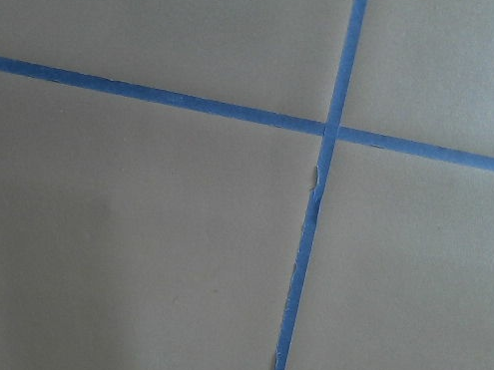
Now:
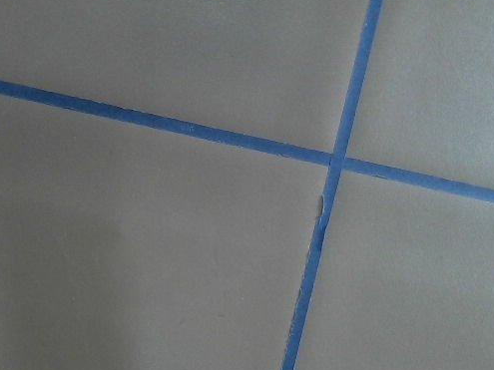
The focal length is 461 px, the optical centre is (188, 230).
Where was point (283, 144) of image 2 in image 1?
[276, 114]
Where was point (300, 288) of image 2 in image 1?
[296, 262]
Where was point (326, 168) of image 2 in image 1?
[320, 138]
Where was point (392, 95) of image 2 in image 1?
[387, 61]
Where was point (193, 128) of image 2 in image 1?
[182, 99]
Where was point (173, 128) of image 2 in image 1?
[162, 99]
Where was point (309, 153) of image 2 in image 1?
[303, 122]
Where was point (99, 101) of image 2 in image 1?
[85, 73]
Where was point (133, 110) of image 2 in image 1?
[120, 81]
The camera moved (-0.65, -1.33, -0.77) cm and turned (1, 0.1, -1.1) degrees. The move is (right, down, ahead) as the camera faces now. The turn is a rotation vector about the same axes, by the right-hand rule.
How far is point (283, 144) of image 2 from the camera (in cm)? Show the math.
Same point in image 1: (276, 114)
Lens distortion: small
Corrected for the turn = (276, 114) rotated by (-1, -0.1, 1.1) degrees = (277, 124)
Disparity in y = 124 - 144 = -20 px
Pixels from centre = 124 - 230 = -106 px
Depth = (focal length * move down - pixels from centre * move ahead) / disparity = (461 * (-1.33) - (-106) * (-0.77)) / (-20) = (-613.13 - 81.62) / (-20) = -694.75 / (-20) = 34.7 cm
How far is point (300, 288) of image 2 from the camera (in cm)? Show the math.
Same point in image 1: (296, 262)
Lens distortion: small
Corrected for the turn = (296, 262) rotated by (-1, -0.1, 1.1) degrees = (295, 272)
Disparity in y = 272 - 288 = -16 px
Pixels from centre = 272 - 230 = 42 px
Depth = (focal length * move down - pixels from centre * move ahead) / disparity = (461 * (-1.33) - 42 * (-0.77)) / (-16) = (-613.13 - (-32.34)) / (-16) = -580.79 / (-16) = 36.3 cm
